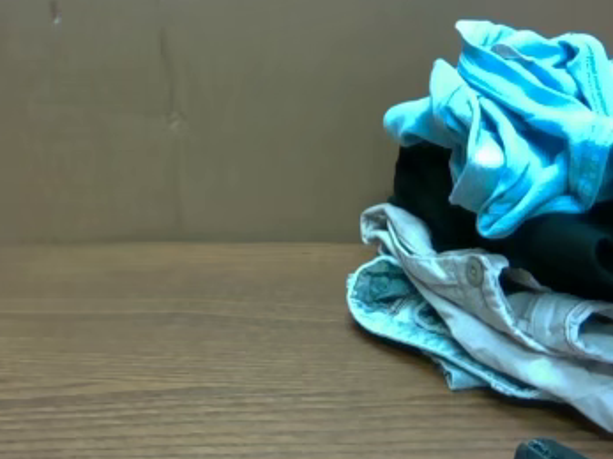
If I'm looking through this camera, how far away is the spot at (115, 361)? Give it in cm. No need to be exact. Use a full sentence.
The estimated depth of the spot at (115, 361) from the camera is 43 cm.
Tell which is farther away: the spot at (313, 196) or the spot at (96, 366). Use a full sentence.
Depth comparison of the spot at (313, 196) and the spot at (96, 366): the farther is the spot at (313, 196).
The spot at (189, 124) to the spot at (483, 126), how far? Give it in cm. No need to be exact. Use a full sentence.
Taking depth into account, the spot at (189, 124) and the spot at (483, 126) are 32 cm apart.
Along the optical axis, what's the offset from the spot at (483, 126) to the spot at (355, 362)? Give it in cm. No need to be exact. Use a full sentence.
From the camera, the spot at (355, 362) is more distant than the spot at (483, 126) by 7 cm.
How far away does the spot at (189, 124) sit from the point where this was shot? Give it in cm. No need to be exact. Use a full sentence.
The range from the camera to the spot at (189, 124) is 58 cm.
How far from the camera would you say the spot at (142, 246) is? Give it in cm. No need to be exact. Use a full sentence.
Relative to the camera, the spot at (142, 246) sits at a depth of 63 cm.
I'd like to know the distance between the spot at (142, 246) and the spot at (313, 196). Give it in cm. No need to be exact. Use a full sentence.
The actual distance between the spot at (142, 246) and the spot at (313, 196) is close to 20 cm.
